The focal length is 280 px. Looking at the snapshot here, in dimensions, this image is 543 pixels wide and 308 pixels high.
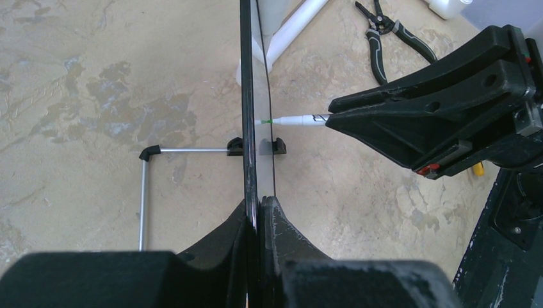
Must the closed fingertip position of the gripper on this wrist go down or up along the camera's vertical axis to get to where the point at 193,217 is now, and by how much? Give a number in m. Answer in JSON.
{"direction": "down", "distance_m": 0.046}

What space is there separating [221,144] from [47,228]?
0.20 metres

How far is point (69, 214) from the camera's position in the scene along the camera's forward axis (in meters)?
0.29

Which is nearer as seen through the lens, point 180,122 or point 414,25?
point 180,122

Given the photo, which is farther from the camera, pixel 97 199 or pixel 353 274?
pixel 97 199

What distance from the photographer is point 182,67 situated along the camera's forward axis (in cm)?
36.1

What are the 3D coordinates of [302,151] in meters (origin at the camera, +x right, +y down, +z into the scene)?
(0.036, -0.006, 0.369)

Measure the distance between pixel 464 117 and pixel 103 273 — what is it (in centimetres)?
20.6

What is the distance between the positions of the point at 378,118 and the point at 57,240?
13.02 inches

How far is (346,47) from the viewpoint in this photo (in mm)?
435

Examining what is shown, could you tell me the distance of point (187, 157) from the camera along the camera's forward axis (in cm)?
33.2

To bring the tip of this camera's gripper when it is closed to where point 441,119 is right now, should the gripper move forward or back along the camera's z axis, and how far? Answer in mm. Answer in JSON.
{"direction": "forward", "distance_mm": 40}

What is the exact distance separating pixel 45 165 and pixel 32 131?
0.04 metres

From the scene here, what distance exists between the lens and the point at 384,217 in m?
0.37

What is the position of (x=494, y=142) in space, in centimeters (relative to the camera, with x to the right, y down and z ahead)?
(13.7, -0.9, 17.0)

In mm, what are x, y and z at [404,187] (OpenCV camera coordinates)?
(184, 44, 392)

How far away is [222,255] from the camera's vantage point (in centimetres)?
7.2

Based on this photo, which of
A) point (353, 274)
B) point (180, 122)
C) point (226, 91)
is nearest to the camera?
point (353, 274)

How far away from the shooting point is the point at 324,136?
384 mm

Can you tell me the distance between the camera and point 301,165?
36.4 cm

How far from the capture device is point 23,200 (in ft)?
0.92

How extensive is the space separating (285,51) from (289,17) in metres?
0.05

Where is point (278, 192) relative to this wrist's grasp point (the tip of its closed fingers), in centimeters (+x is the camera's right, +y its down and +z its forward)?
(1.2, 2.1, 19.9)

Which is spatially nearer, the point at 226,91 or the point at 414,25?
the point at 226,91

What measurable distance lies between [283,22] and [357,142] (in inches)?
8.35

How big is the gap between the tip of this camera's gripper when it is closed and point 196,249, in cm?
7.2

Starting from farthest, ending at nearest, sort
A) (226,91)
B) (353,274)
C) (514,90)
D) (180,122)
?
(226,91)
(180,122)
(514,90)
(353,274)
